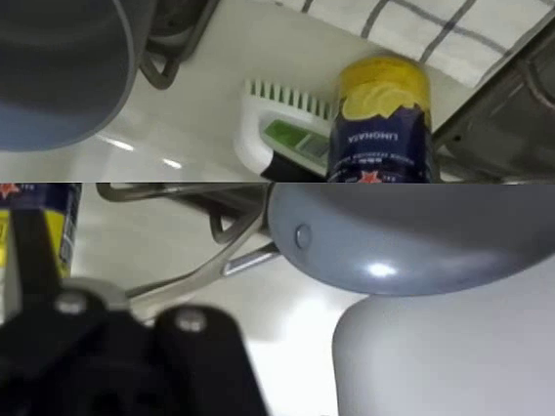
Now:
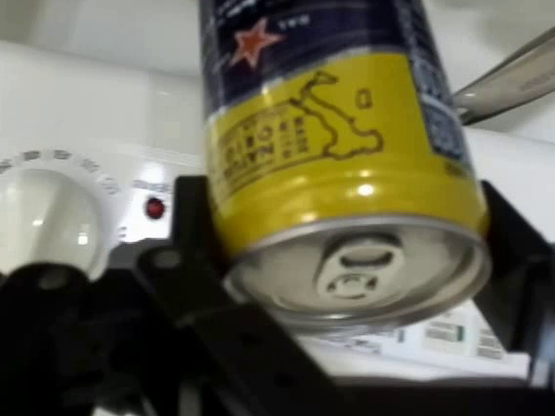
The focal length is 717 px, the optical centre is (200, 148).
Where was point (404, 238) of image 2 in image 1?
moved
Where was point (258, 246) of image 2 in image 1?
moved
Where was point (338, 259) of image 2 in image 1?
moved
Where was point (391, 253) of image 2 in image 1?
moved
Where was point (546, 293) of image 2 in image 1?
on the gripper
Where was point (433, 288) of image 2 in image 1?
moved
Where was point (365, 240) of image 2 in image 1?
moved
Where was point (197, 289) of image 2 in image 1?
on the gripper
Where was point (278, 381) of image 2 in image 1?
on the gripper
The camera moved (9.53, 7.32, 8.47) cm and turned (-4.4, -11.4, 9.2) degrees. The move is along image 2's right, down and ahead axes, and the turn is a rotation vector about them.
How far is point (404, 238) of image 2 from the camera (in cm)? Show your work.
Match in image 1: it moved, so can't triangulate
Estimated depth ~ 13.4 cm
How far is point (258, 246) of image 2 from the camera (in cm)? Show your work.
Match in image 1: it moved, so can't triangulate
Estimated depth ~ 13.5 cm
